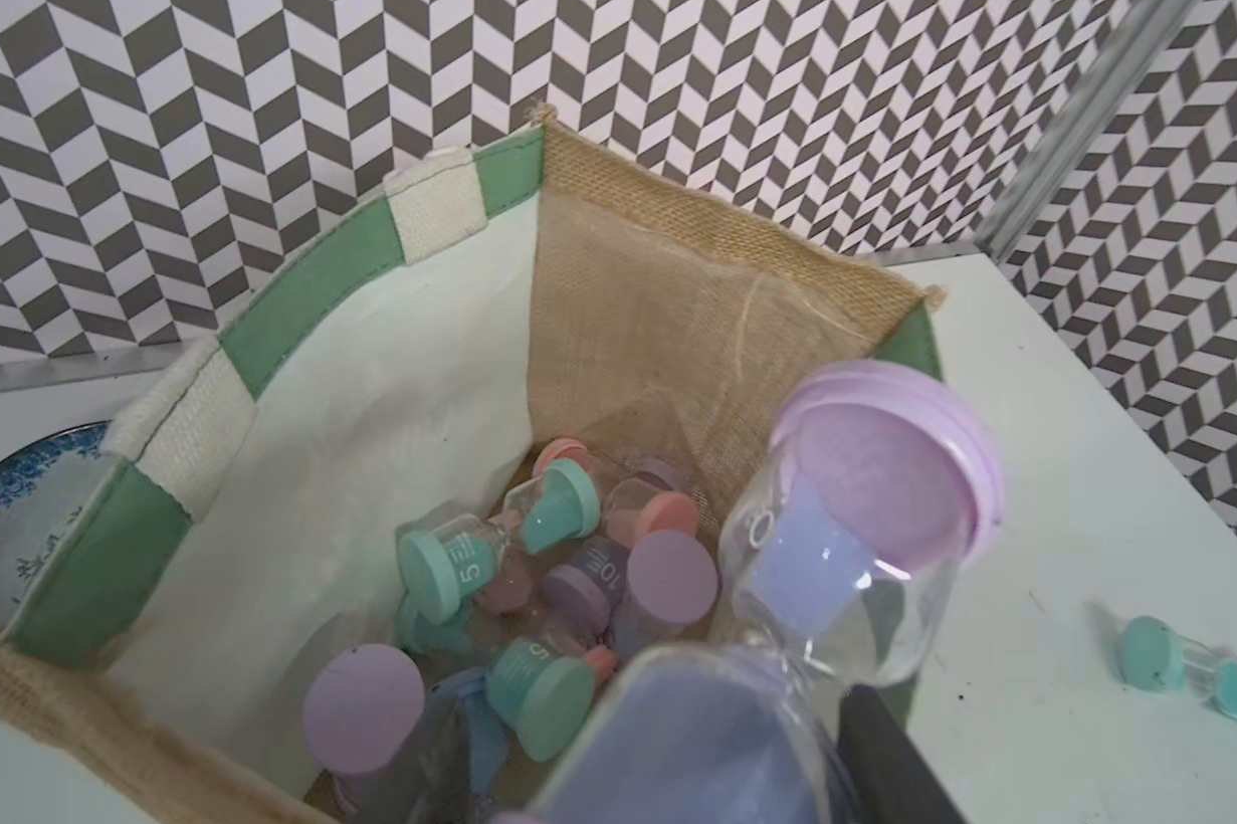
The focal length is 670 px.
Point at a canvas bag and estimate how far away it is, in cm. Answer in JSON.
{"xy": [531, 298], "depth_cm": 34.8}
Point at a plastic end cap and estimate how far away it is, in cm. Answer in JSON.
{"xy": [1148, 646], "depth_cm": 44.0}
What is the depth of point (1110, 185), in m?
0.66
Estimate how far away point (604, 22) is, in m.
0.43
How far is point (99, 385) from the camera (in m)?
0.44
